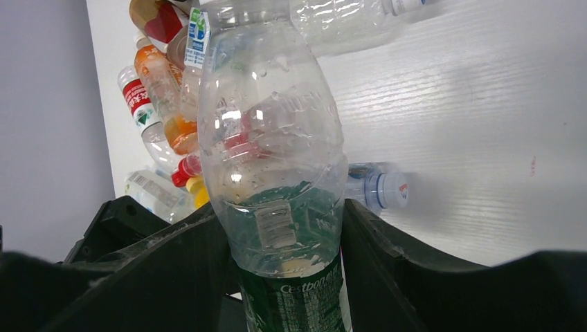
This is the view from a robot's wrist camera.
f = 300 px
The straight-line distance between the blue-capped bottle at x=377, y=188 and the green label at x=294, y=304 is 17.8 cm.
The straight-line distance between pixel x=488, y=48 and pixel x=276, y=203 is 23.5 cm.
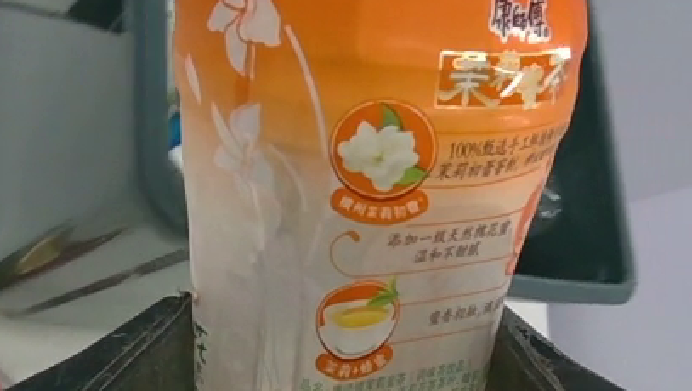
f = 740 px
The straight-line distance between the bottle at x=363, y=204 and the bin at x=48, y=153 is 26.7 cm.
The straight-line distance between pixel x=388, y=277 and pixel x=454, y=223 is 1.2 cm.
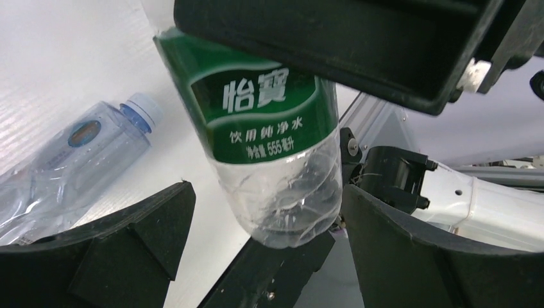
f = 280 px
The straight-line distance between the blue-capped bottle at x=90, y=147 and pixel x=431, y=186 is 34.2 cm.
The straight-line distance between pixel x=516, y=120 and pixel x=521, y=194 is 33.9 cm.
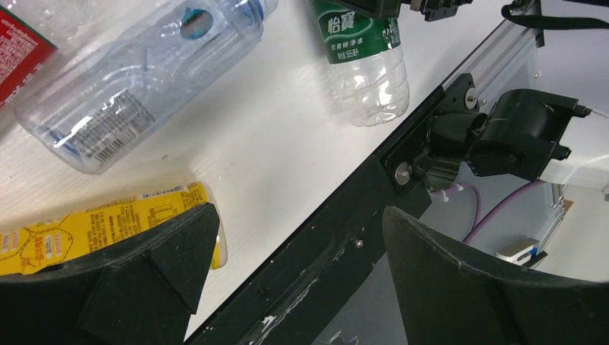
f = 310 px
The straight-line distance between pixel x=284, y=191 and the yellow-label bottle at x=87, y=226 is 17.1 cm.
The straight-line distance between pixel x=98, y=99 and pixel x=556, y=119 is 37.8 cm.
